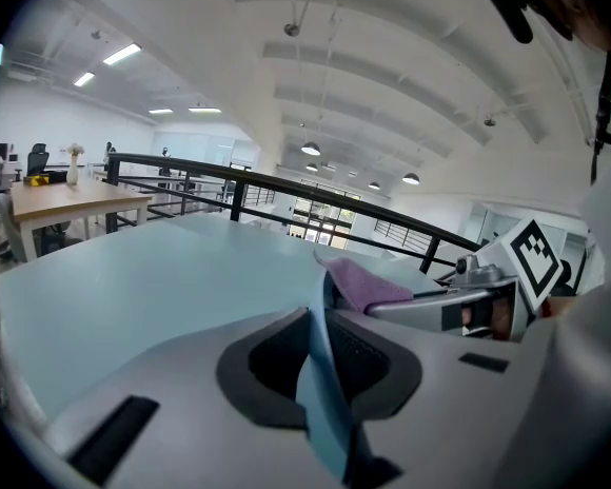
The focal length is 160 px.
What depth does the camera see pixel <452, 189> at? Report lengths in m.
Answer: approximately 3.56 meters
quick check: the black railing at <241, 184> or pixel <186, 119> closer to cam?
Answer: the black railing at <241, 184>
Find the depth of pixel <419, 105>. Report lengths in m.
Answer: approximately 2.25 meters
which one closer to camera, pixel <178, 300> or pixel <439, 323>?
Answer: pixel <439, 323>
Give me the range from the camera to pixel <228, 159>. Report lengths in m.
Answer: approximately 4.61 meters
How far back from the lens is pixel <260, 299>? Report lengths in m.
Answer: approximately 0.30 meters
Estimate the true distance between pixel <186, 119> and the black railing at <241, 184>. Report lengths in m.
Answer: approximately 5.74 meters
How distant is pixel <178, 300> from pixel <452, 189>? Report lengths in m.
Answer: approximately 6.02 meters
